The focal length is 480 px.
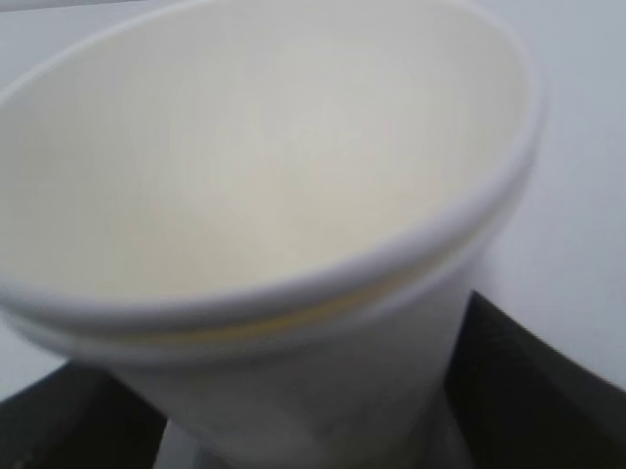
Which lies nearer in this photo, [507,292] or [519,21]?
[507,292]

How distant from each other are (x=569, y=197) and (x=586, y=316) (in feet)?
0.150

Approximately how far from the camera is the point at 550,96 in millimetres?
197

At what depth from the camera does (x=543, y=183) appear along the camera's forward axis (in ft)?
0.536

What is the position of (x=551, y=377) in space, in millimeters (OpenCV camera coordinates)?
(36, 24, 73)

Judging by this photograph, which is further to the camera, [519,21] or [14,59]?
[14,59]

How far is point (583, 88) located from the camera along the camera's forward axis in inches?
7.85

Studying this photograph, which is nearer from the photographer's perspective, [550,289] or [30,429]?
[30,429]

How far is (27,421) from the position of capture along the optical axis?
6.8cm

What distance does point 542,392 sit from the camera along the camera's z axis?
7.4 cm

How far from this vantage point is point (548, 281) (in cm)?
13.5

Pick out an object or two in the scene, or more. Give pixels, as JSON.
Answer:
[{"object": "cup", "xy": [274, 177]}]

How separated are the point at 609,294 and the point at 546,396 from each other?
2.84 inches

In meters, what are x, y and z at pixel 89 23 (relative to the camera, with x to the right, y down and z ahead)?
(-0.160, -0.137, 0.343)

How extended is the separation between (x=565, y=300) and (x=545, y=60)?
0.439ft

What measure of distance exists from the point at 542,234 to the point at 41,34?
1.160ft

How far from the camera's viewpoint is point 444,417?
0.363 feet

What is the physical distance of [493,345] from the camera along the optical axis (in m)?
0.086
